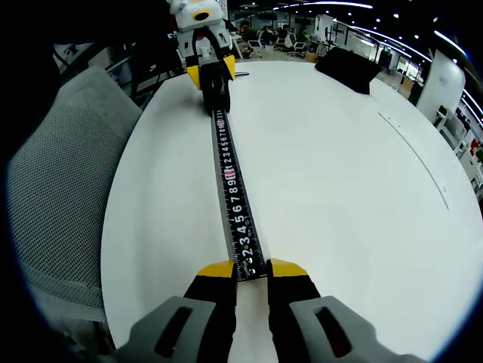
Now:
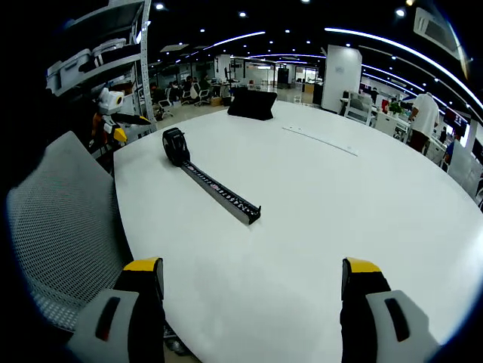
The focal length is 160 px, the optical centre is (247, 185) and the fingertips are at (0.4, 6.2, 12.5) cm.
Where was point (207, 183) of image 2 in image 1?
[223, 161]
